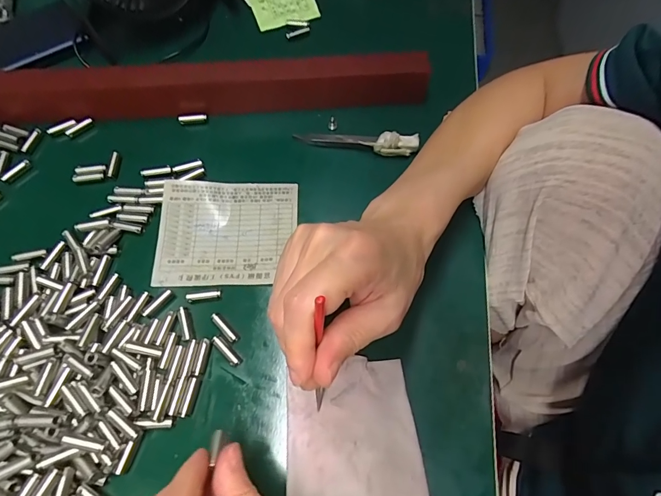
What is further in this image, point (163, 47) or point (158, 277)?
point (163, 47)

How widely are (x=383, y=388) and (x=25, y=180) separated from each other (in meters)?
0.339

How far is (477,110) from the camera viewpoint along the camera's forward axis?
11.40 inches

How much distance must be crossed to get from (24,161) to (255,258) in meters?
0.218

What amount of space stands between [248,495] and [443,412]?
0.135m

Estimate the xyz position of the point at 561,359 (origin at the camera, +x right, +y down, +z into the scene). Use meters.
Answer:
(0.176, 0.085, 0.296)

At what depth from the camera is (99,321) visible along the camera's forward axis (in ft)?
0.893

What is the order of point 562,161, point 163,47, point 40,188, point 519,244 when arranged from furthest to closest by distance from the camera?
point 163,47
point 40,188
point 519,244
point 562,161

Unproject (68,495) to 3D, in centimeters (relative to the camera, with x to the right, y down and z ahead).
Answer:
(-15.6, 14.8, 23.2)

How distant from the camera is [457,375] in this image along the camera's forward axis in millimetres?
267

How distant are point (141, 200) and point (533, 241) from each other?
294 millimetres

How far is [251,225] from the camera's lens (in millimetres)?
313

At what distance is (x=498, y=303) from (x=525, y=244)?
2.35 inches

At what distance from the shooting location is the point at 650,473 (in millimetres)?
185

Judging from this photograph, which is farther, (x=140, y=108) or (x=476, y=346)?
(x=140, y=108)

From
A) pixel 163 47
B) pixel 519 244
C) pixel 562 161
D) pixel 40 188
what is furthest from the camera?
pixel 163 47

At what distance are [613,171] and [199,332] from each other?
0.898ft

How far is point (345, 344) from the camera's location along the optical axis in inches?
7.04

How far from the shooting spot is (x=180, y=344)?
0.272 metres

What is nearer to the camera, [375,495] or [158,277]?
[375,495]

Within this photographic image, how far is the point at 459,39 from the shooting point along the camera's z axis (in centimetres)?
54.1

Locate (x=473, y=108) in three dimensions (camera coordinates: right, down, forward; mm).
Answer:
(107, -105, 292)

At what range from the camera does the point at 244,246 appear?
1.007 feet
